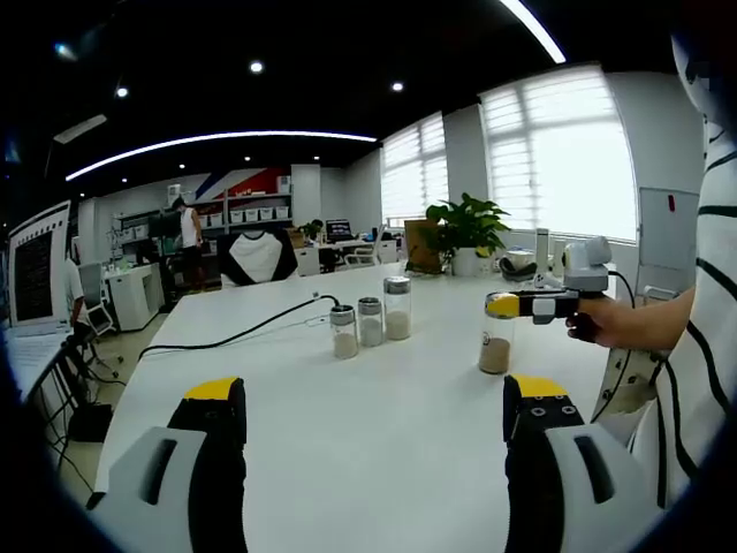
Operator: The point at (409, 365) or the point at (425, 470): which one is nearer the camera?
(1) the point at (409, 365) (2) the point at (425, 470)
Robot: 2
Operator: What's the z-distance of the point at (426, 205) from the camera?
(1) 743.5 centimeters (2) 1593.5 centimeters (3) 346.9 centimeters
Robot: 3
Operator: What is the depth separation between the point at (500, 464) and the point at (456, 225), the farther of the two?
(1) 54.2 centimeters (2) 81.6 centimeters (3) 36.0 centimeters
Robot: 2
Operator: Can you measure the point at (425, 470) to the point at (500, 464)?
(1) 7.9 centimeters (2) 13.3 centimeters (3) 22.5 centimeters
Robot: 1
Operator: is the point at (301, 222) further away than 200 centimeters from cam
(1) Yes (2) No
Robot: 1
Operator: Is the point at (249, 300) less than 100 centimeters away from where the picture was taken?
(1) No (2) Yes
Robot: 2
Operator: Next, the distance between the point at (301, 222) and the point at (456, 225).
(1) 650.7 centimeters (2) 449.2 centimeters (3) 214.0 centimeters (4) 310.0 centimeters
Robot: 2
